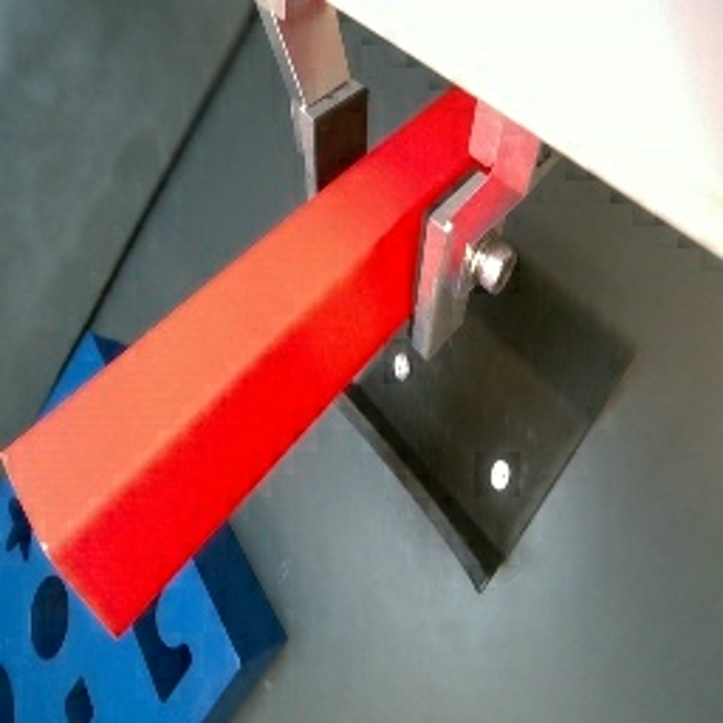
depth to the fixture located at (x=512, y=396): 25.1 centimetres
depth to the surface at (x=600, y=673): 22.0 centimetres
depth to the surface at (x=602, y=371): 21.6 centimetres
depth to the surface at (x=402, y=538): 27.1 centimetres
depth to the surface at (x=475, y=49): 7.5 centimetres
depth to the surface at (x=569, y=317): 21.9 centimetres
